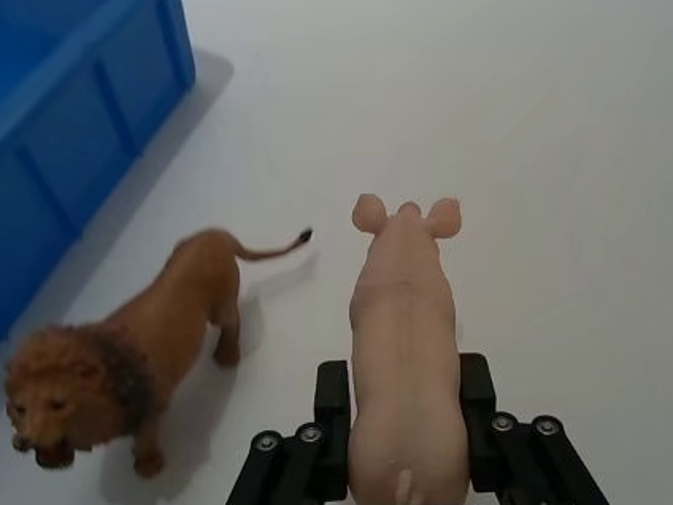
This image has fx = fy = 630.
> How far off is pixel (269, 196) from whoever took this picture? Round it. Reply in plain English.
27 cm.
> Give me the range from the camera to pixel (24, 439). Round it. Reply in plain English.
Roughly 15 cm from the viewpoint.
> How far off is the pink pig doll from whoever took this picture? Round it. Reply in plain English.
It's 16 cm away.
